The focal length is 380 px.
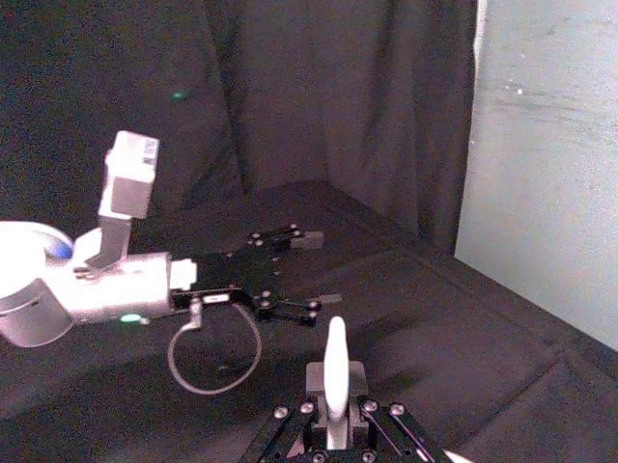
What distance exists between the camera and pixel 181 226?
2.325 feet

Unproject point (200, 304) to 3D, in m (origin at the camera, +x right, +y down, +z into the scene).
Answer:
(-0.096, 0.064, 0.336)

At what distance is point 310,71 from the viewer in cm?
73.8

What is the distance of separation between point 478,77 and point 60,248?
2.583 ft

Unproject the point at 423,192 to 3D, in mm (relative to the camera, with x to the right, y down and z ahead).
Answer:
(270, -94, 892)

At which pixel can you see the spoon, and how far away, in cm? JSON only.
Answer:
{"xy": [335, 365], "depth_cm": 14.2}

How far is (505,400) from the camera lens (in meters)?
0.355

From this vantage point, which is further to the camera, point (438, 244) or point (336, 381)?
point (438, 244)

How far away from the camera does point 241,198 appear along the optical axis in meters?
0.798

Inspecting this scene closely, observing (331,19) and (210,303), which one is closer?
(210,303)

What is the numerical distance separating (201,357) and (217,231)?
298 millimetres

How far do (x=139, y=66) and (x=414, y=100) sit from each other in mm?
532

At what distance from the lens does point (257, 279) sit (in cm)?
34.8

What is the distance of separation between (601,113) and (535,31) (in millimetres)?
181

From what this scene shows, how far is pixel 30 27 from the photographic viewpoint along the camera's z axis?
0.551 m

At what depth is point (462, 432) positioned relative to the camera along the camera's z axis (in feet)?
1.101

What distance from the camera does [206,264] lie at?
13.90 inches

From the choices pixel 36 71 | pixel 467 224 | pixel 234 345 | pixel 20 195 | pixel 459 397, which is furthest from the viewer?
pixel 467 224
